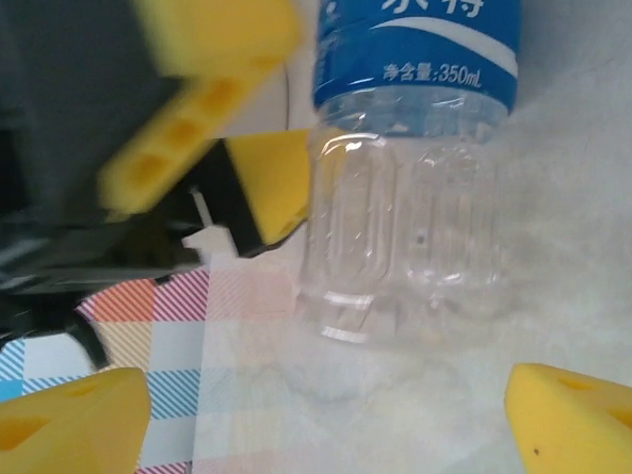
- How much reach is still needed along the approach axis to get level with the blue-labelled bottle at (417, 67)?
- Estimated 2.0 inches.
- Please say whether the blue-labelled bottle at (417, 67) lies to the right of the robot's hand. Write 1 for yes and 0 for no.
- 1
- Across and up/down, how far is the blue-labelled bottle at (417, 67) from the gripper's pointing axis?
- You'd move 1.0 inches to the right and 2.4 inches up.
